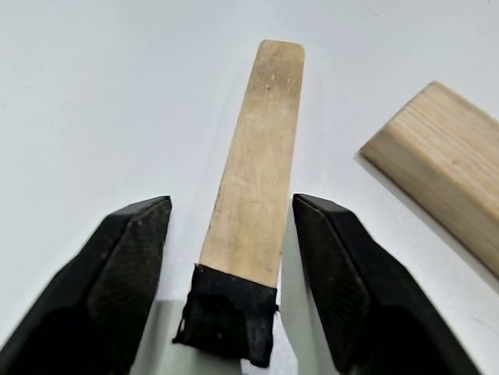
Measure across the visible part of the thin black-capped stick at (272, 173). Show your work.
Physical span ≈ 12.3 cm
Edge pixels: (220, 355), (304, 64)
Span in pixels = √((304 - 220)² + (355 - 64)²) = 303 px
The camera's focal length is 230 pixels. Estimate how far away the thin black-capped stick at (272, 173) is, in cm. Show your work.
Distance from the camera = focal length × physical span / span in pixels = 230 × 12.3 / 303 = 9.3 cm
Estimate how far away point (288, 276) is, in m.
0.095
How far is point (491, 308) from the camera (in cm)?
8.4
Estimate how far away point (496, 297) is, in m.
0.086
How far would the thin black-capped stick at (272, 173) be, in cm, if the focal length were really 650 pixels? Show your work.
Distance from the camera = focal length × physical span / span in pixels = 650 × 12.3 / 303 = 26.4 cm
